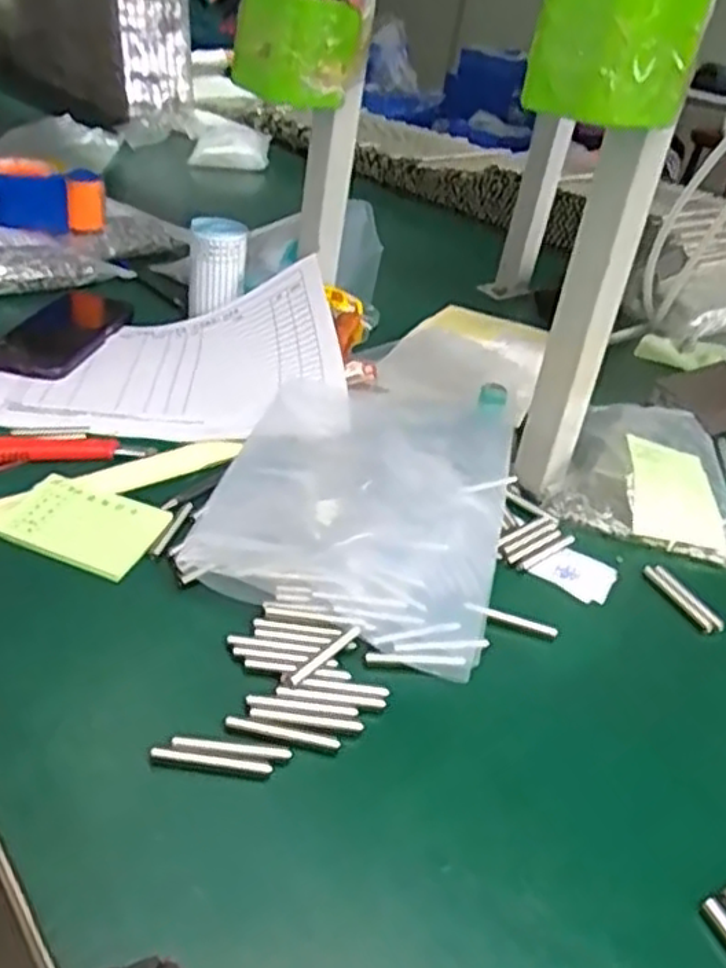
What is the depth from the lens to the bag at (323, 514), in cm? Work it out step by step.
Edge pixels: (191, 526), (486, 643)
True size across the line of sight ≈ 22.9 cm
Size in pixels = √((486 - 191)² + (643 - 526)²) = 317 px
Focal length ≈ 830 px
Depth = focal length × true size / size in pixels = 830 × 22.9 / 317 = 60.0 cm
